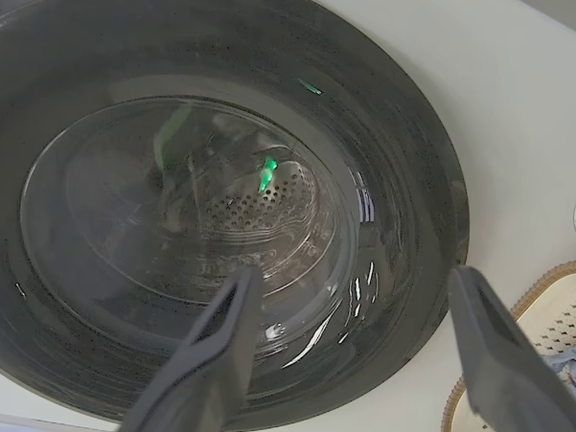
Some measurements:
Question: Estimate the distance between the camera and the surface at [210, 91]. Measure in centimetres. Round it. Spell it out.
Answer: thirty-five centimetres

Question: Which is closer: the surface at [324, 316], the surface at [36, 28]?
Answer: the surface at [36, 28]

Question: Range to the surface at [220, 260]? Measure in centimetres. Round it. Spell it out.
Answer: forty-nine centimetres

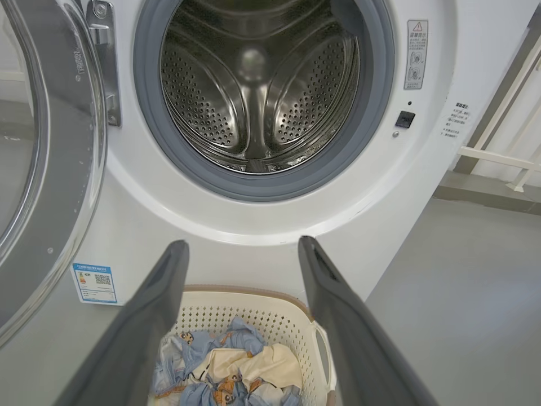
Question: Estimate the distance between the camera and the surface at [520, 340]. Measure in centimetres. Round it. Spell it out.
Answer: seventy centimetres

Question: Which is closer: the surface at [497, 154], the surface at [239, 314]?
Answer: the surface at [239, 314]

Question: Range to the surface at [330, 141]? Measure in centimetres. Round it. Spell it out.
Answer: forty-one centimetres

